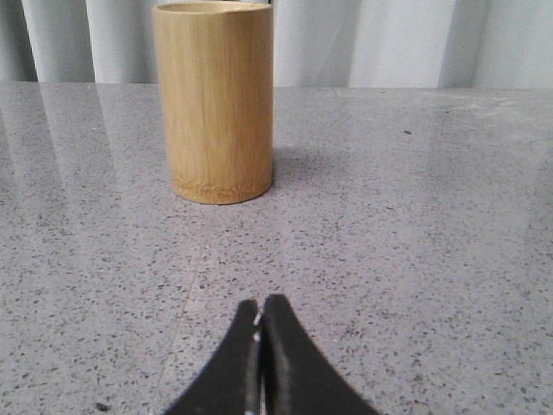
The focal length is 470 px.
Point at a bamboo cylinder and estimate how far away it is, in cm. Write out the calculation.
Position in the image: (213, 101)
Opposite edges: (161, 102), (273, 102)
Size in pixels = 273 - 161 = 112 px
Physical size ~ 7.7 cm
Distance from the camera = focal length * physical size / size in pixels = 470 * 7.7 / 112 = 32.3 cm
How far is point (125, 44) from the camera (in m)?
0.67
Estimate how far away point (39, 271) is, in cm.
26.9
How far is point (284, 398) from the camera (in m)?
0.07
